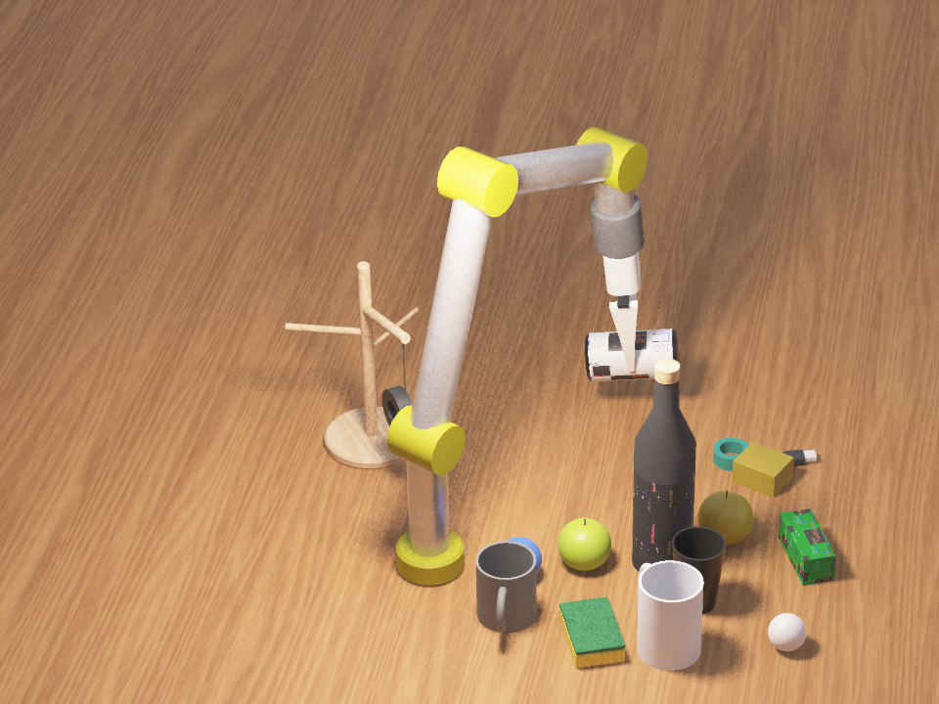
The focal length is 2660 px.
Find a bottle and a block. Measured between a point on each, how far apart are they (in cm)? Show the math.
Bottle: pixel (662, 472), depth ~ 323.8 cm
Block: pixel (763, 469), depth ~ 345.9 cm
Gap in the image plane ~ 14.7 cm
Depth gap = 345.9 - 323.8 = 22.1 cm
Distance = sqrt(gap in the image plane**2 + depth gap**2) = sqrt(14.7**2 + 22.1**2) = 26.5 cm
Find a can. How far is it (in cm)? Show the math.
Location: (612, 358)
Edge pixels: (585, 357), (678, 352)
Span in pixels = sqrt((678 - 585)**2 + (357 - 352)**2) = 93 px
Real span ~ 12.4 cm
Depth = focal length * real span / span in pixels = 2660 * 12.4 / 93 = 354.7 cm
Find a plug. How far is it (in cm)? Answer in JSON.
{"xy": [802, 457], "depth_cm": 351.4}
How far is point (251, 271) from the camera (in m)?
3.94
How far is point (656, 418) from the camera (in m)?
3.22
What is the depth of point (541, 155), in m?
3.22
